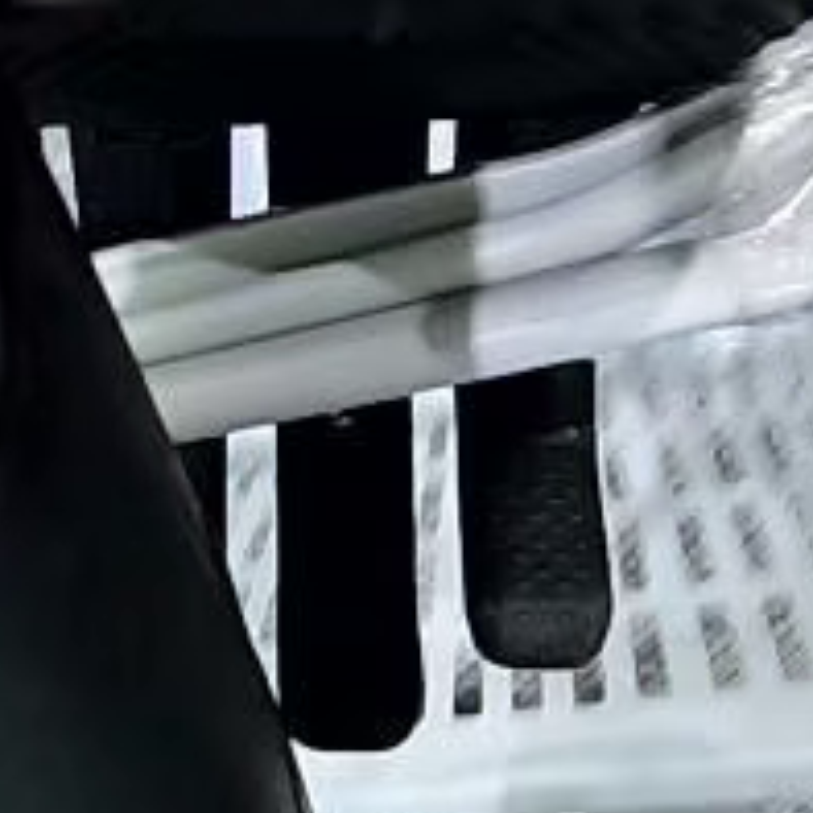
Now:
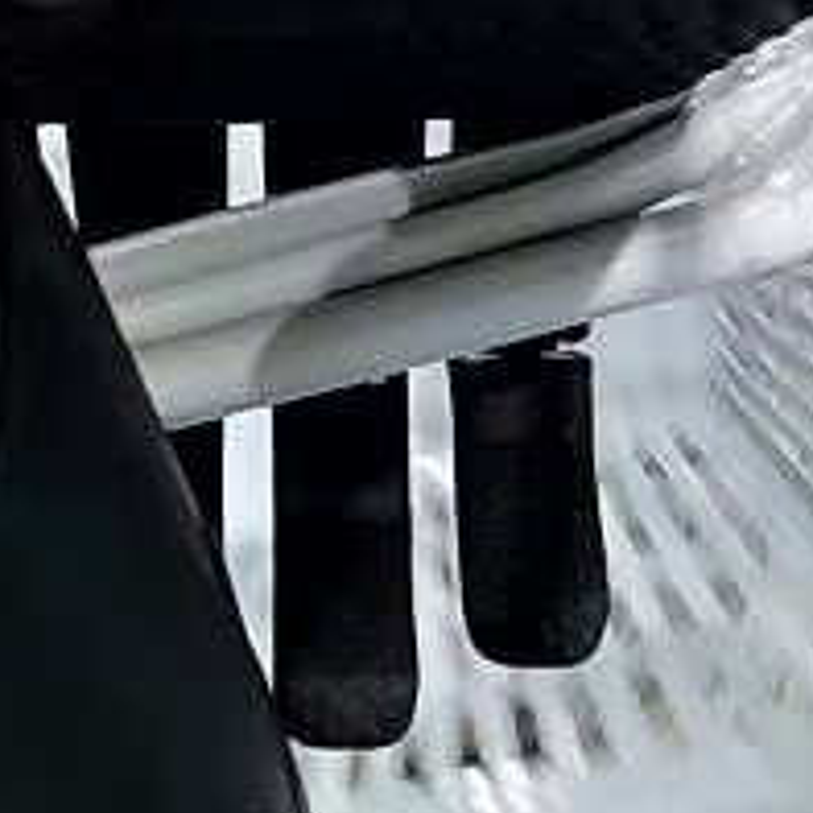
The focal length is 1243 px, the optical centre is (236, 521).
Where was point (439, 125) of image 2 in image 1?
on the gripper
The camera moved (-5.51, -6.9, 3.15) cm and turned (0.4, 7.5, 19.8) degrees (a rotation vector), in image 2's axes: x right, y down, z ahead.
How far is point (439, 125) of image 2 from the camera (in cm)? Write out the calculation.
In image 1: it moves with the camera, so can't triangulate
Depth by eye: about 9.1 cm
